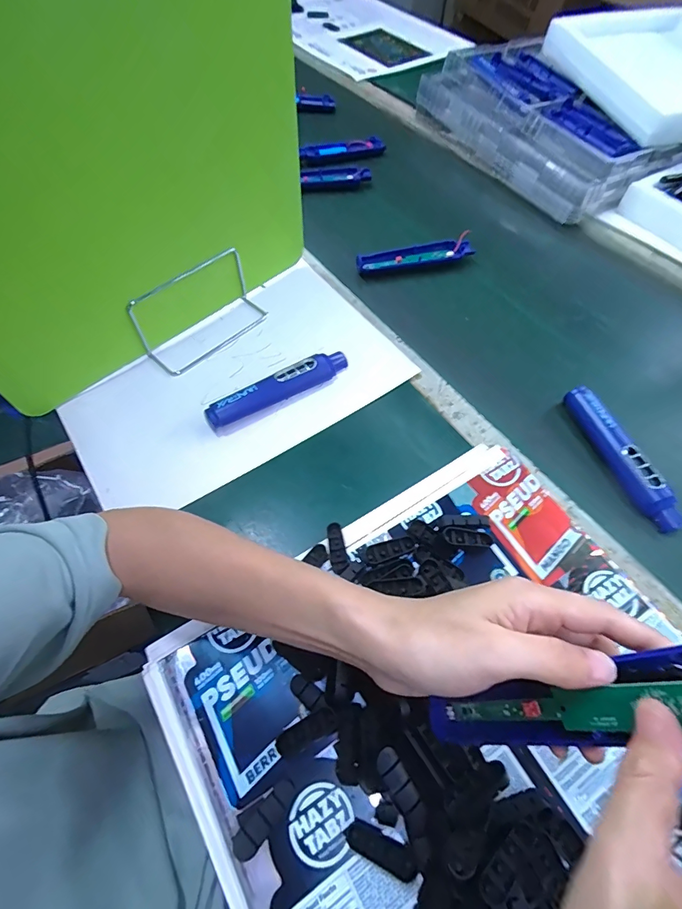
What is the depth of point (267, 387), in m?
0.459
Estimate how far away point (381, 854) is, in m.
0.272
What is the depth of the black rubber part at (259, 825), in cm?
28.3
